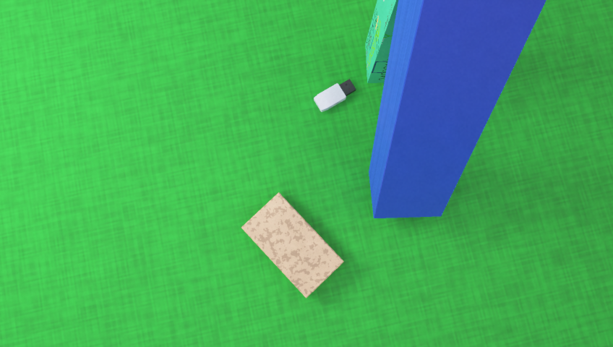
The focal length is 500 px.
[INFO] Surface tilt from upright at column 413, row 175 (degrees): 22
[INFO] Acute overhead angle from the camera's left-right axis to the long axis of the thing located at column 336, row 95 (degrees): 31
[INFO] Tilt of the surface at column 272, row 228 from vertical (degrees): 90
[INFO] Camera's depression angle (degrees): 81
